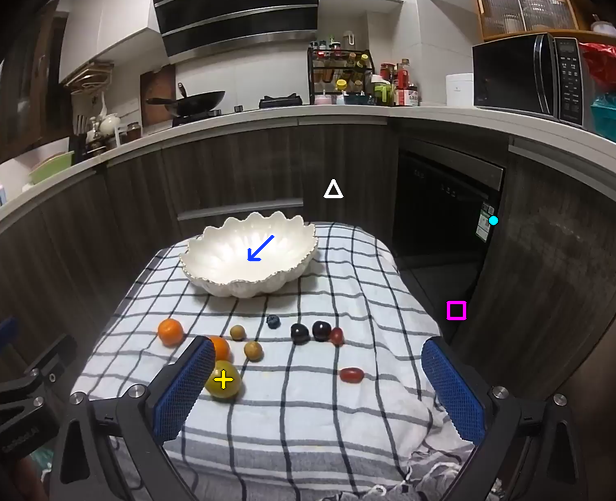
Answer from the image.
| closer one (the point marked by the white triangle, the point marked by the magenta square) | the point marked by the magenta square |
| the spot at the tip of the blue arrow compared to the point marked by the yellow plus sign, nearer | the point marked by the yellow plus sign |
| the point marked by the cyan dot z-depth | 42.9 cm |
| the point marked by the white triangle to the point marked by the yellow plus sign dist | 90.8 cm |
